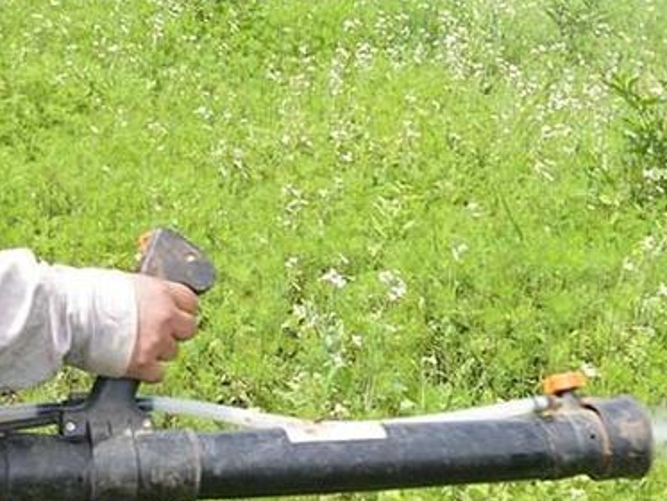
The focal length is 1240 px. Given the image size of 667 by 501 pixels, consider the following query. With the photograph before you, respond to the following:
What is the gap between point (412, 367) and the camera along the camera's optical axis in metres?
4.50

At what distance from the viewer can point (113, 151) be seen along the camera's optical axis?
668 cm

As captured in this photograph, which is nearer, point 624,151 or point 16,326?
point 16,326

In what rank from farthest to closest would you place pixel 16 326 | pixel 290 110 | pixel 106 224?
pixel 290 110 → pixel 106 224 → pixel 16 326

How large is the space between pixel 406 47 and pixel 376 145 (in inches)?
98.0

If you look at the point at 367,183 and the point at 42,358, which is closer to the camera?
the point at 42,358

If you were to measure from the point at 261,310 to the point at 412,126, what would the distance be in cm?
211

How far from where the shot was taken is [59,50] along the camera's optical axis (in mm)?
9294

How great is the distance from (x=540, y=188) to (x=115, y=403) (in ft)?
13.3

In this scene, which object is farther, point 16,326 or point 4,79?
point 4,79

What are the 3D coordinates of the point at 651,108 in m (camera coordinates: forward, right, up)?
(5.99, 1.50, 0.68)

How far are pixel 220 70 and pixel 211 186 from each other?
2.56 metres

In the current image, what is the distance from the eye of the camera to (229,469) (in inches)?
77.6

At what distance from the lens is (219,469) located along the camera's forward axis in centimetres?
197

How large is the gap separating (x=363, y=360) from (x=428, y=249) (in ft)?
2.70

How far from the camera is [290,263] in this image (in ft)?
16.8

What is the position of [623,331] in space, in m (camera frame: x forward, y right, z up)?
(4.59, 1.03, -0.28)

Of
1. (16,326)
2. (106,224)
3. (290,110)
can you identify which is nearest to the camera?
(16,326)

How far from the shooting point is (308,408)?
4.20 m

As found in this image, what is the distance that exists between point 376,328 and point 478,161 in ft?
6.08

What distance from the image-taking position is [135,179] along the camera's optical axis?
6.18m

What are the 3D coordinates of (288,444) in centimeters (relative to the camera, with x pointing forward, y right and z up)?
(200, -7, -30)

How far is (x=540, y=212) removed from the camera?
18.4 feet
